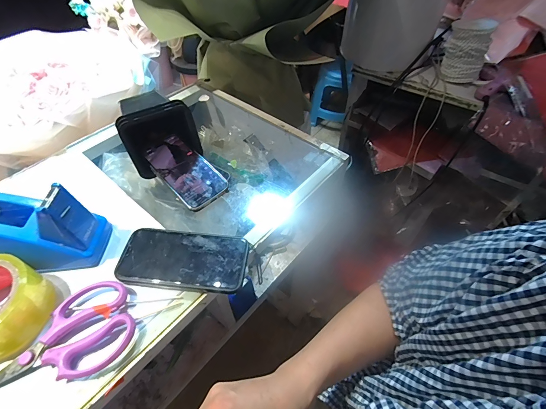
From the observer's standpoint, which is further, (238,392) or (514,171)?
(514,171)

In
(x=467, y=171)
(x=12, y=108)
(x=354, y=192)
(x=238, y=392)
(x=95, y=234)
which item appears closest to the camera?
(x=238, y=392)

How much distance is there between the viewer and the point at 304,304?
109.7 centimetres

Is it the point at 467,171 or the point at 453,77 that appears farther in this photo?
the point at 467,171

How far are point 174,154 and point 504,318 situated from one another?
45.0cm

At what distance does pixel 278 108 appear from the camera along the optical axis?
30.72 inches

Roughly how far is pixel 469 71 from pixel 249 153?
0.568 metres

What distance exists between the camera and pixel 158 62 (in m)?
1.295

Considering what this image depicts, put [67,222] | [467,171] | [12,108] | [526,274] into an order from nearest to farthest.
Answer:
[526,274] < [67,222] < [12,108] < [467,171]

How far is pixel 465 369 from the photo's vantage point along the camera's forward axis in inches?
7.73

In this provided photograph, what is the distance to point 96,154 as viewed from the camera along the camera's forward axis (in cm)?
52.4

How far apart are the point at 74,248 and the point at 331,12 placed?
5.214ft

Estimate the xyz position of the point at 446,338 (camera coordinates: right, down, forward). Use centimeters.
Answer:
(13.1, 10.1, 22.1)

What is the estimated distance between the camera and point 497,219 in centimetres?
82.9

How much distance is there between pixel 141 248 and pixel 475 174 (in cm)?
86.3

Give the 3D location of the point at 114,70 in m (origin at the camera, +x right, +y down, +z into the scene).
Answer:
(-0.413, -0.349, 0.762)

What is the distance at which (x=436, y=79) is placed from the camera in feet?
2.419

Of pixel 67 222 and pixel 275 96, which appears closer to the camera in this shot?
pixel 67 222

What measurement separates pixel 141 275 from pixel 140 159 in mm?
182

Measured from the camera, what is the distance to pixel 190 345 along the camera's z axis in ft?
1.553

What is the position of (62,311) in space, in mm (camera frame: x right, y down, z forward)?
(-238, 121, 331)

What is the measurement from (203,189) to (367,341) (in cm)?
29.8

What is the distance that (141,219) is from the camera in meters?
0.430
